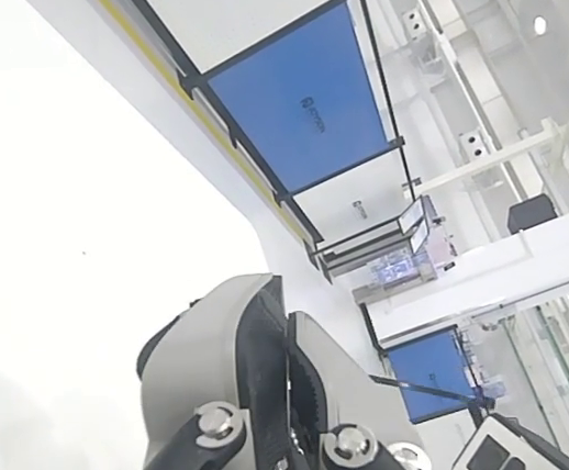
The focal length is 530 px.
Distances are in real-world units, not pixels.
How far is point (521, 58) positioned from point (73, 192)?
6517 millimetres

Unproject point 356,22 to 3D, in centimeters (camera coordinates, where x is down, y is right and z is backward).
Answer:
(-104.7, 36.5, -268.8)

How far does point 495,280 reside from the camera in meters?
4.101

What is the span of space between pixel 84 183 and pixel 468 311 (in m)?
4.226

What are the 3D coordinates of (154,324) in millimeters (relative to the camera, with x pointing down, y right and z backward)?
(75, -106, -394)

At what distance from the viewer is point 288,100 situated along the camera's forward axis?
9.827 ft

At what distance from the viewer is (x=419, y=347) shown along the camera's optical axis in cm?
458.6

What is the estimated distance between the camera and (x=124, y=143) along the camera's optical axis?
472mm

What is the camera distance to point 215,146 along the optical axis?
281.6 centimetres

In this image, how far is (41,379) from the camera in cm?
25.8

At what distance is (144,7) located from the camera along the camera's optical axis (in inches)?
95.17

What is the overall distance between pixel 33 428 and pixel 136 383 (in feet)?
0.326

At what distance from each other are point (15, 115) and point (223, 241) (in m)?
0.311

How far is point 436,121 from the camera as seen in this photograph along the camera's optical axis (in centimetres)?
590.4

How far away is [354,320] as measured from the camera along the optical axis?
4648mm

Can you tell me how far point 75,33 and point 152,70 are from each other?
560 millimetres

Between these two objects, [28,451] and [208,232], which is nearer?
[28,451]

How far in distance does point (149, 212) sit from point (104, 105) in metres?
0.102

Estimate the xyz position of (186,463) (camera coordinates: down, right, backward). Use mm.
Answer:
(42, -18, -83)
